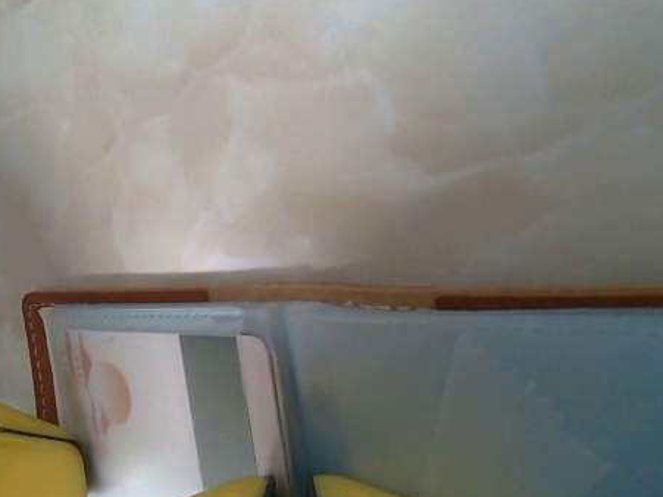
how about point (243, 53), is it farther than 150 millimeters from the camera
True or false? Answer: false
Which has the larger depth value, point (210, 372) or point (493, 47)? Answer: I'd go with point (210, 372).
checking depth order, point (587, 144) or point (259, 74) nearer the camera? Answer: Point (587, 144) is closer to the camera.
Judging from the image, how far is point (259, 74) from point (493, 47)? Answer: About 35 millimeters, straight-line.
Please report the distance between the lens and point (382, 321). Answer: Approximately 82 millimeters.
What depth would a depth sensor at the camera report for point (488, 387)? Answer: Close to 74 millimeters.
